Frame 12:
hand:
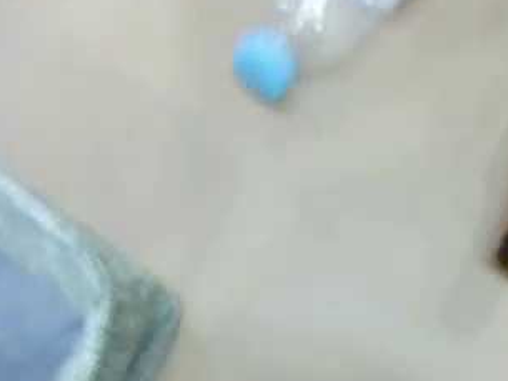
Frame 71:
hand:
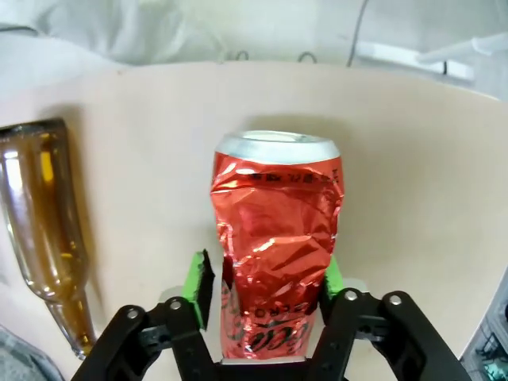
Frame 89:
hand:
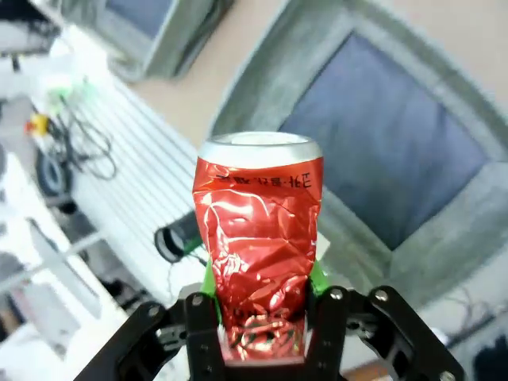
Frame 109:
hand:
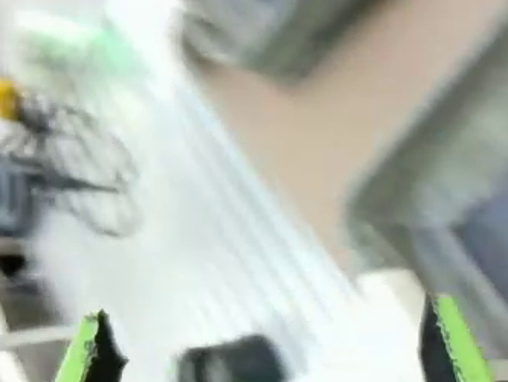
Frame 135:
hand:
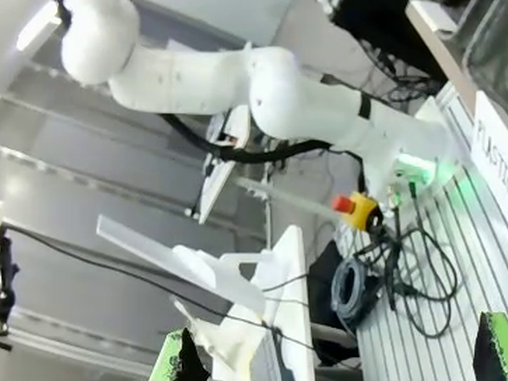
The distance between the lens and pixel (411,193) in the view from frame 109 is thirty-six centimetres.
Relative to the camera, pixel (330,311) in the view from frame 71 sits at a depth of eleven centimetres.
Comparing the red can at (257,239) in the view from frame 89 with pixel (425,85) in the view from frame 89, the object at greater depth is pixel (425,85) in the view from frame 89.
